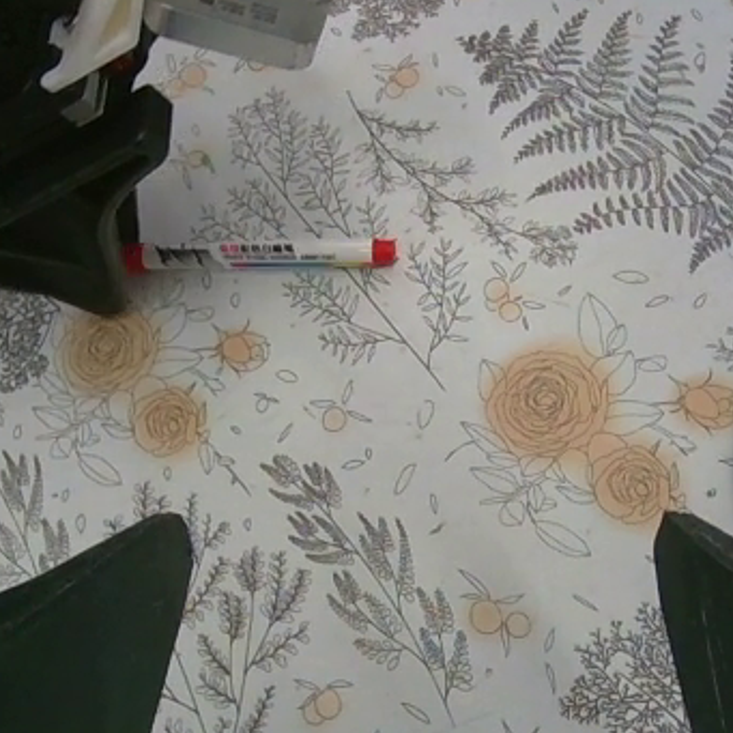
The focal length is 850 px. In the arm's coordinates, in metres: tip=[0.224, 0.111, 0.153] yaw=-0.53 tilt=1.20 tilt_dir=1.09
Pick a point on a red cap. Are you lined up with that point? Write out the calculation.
Red cap: at (381, 248)
Where the gripper would land if lowered straight down: (475, 616)
Gap right in the picture ≈ -0.033 m
Gap up in the picture ≈ 0.135 m
Picture right, in the arm's axes = (cos(yaw), sin(yaw)) = (cos(-0.53), sin(-0.53)) = (0.863, -0.506)
Picture up, in the arm's axes = (-sin(yaw), cos(yaw)) = (0.506, 0.863)
Move = gap right × picture right + gap up × picture up = -0.033 × (0.863, -0.506) + 0.135 × (0.506, 0.863) = (0.040, 0.133) m
Target = tip + move = (0.224, 0.111) + (0.040, 0.133) = (0.264, 0.244) m
Distance to move = √(0.040² + 0.133²) = 0.139 m
Lined up (within 0.02 m)? 0.139 ≥ 0.02, so no
